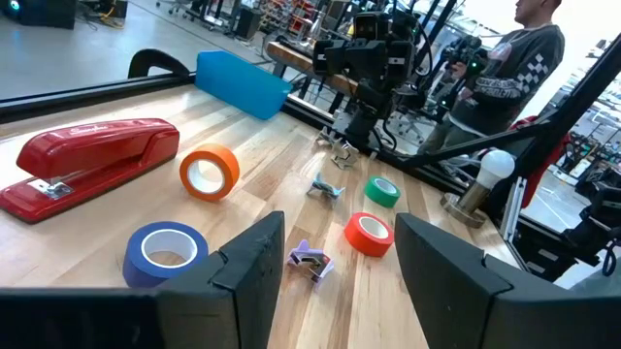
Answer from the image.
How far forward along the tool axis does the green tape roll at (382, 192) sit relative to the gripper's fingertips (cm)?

40.5 centimeters

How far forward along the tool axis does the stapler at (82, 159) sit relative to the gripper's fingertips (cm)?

16.1 centimeters

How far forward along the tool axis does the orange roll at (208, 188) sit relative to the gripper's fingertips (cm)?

24.3 centimeters

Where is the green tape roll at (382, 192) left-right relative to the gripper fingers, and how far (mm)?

right: 109 millimeters

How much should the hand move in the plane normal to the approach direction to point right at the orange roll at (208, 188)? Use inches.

left: 5.2 inches, down: 3.2 inches

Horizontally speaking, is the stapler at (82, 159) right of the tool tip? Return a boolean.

false

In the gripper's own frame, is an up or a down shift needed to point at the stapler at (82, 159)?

down

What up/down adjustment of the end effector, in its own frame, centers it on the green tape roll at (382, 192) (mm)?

down: 154 millimeters

